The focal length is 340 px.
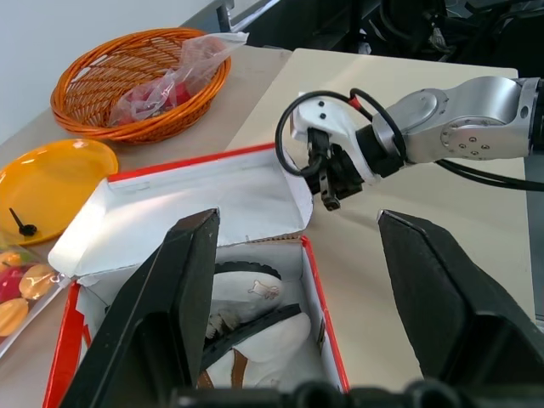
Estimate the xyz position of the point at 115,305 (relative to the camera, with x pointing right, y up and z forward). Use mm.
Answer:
(-30, -19, 64)

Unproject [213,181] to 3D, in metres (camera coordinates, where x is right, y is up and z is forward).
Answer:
(-0.057, 0.025, 0.324)

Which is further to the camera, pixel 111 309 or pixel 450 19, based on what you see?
pixel 450 19

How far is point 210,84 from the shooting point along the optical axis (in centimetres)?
46.4

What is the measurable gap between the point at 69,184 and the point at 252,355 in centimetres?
36.9

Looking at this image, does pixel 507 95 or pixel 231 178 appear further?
pixel 231 178

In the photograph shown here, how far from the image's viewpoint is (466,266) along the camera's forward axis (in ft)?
0.221

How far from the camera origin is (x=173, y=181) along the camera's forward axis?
32.9 cm

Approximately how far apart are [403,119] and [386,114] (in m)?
0.015

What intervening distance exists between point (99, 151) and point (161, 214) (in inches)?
9.64

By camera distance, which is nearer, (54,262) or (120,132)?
(54,262)

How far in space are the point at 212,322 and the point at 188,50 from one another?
16.85 inches

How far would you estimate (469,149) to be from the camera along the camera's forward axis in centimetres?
25.9

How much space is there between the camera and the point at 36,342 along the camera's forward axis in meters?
0.323

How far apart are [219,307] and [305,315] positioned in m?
0.069

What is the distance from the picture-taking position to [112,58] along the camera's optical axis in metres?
0.553

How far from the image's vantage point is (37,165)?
0.479 metres

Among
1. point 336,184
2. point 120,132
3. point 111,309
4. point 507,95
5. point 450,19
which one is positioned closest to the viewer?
point 111,309

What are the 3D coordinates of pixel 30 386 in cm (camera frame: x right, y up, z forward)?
(-21.8, -16.0, 29.6)

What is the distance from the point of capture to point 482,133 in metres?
0.244

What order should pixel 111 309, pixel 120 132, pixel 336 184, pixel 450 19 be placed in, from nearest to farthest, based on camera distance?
pixel 111 309 < pixel 336 184 < pixel 120 132 < pixel 450 19

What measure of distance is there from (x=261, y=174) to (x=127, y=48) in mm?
409

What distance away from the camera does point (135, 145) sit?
49.8 centimetres
